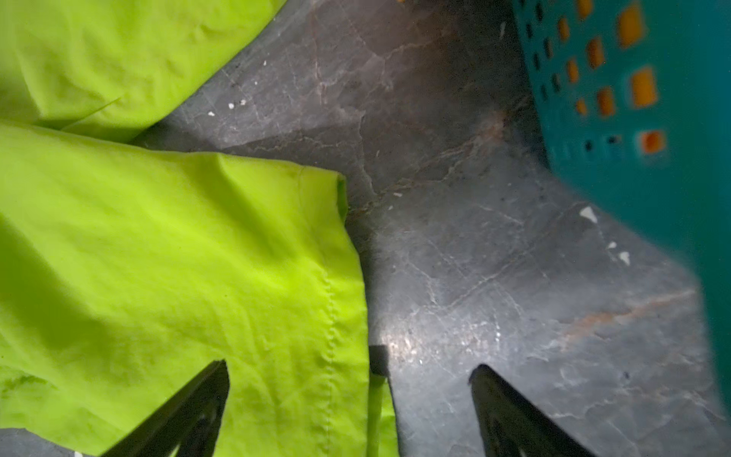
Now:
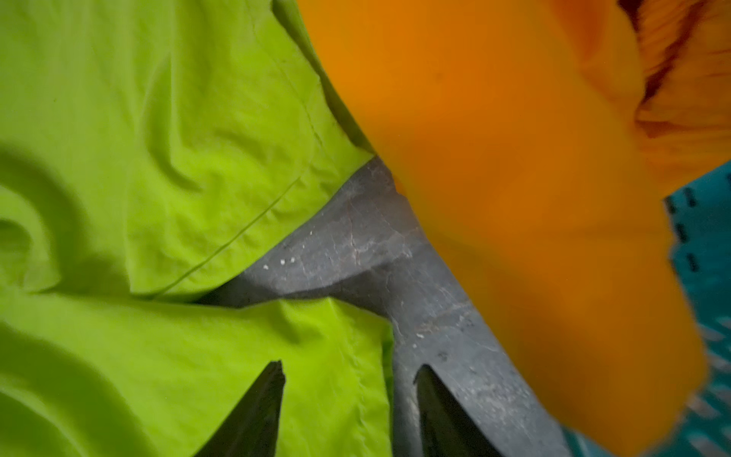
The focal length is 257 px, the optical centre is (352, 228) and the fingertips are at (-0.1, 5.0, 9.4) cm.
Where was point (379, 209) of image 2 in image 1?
[353, 22]
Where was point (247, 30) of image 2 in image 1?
out of view
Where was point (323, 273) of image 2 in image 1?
[281, 118]
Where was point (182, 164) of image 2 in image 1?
out of view
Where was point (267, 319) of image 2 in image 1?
[196, 167]
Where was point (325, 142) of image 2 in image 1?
out of view
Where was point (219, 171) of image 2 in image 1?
out of view
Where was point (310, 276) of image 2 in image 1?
[264, 123]
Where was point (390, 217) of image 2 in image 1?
[367, 33]
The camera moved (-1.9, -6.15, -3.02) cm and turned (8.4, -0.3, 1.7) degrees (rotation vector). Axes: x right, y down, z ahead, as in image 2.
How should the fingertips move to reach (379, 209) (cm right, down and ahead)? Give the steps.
Same point in image 1: (353, 22)
Lens distortion: small
Without the rotation = (353, 22) rotated by (-8.4, 0.3, -1.7) degrees = (349, 78)
Shift in y = 78 − 209 = -131 px
Pixels from centre = 78 − 228 = -150 px
Depth = (focal length × move down − pixels from centre × move ahead) ÷ shift = (257 × (-6.15) − (-150) × (-3.02)) ÷ (-131) = (-1580.55 − 453) ÷ (-131) = -2033.55 ÷ (-131) = 15.5 cm
Right of the camera = (x − centre x) × depth ÷ focal length = (379 − 352) × 15.5 ÷ 257 = 1.6 cm
Down from the camera = (y − centre y) × depth ÷ focal length = (209 − 228) × 15.5 ÷ 257 = -1.1 cm
Offset = (right, down, depth) − fingertips = (1.6, -1.1, 15.5) − (-0.1, 5.0, 9.4) = (1.7, -6.1, 6.1) cm
Between the fingers? no
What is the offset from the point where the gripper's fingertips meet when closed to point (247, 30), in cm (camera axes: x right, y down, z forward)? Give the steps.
Same point in image 1: out of view, so can't triangulate
Depth ≈ 16.7 cm
Right of the camera ≈ -6.8 cm
Down from the camera ≈ -12.1 cm
Offset = (right, down, depth) − fingertips = (-6.8, -12.1, 16.7) − (-0.1, 5.0, 9.4) = (-6.7, -17.1, 7.3) cm
Between the fingers? no
